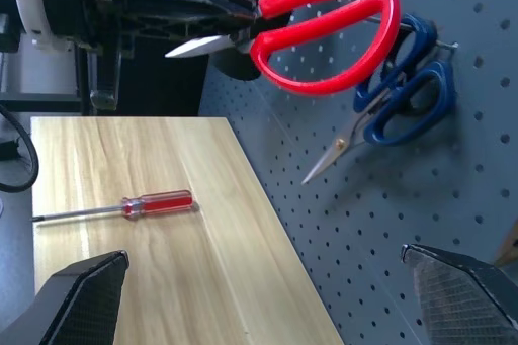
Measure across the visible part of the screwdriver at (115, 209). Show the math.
Physical size ~ 17.6 cm
Edge pixels: (32, 220), (192, 199)
Size in pixels = sqrt((192 - 32)**2 + (220 - 199)**2) = 161 px
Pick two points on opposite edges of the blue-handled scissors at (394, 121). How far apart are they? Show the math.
Physical size ~ 5.6 cm
Edge pixels: (355, 95), (417, 137)
Size in pixels = sqrt((417 - 355)**2 + (137 - 95)**2) = 75 px
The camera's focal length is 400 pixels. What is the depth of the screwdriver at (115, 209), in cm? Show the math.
Distance = focal length * physical size / size in pixels = 400 * 17.6 / 161 = 43.7 cm
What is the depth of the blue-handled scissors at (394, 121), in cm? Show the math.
Distance = focal length * physical size / size in pixels = 400 * 5.6 / 75 = 29.9 cm
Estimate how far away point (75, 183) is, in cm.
47.4
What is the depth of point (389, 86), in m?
0.282
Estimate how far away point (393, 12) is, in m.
0.186
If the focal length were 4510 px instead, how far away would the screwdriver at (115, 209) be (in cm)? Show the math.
Distance = focal length * physical size / size in pixels = 4510 * 17.6 / 161 = 493.0 cm
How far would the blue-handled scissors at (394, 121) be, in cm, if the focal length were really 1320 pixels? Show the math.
Distance = focal length * physical size / size in pixels = 1320 * 5.6 / 75 = 98.6 cm
